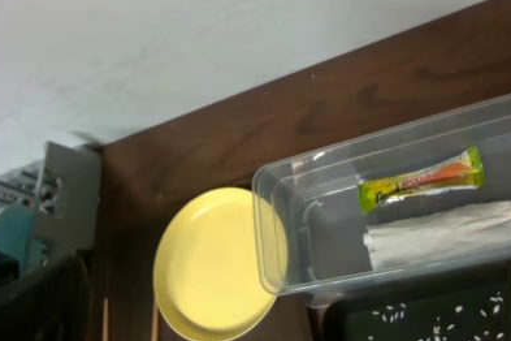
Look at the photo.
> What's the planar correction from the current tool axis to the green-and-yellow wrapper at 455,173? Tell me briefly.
Move the gripper 171 millimetres right and 147 millimetres down.
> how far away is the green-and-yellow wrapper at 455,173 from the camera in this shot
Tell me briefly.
That's 445 millimetres.
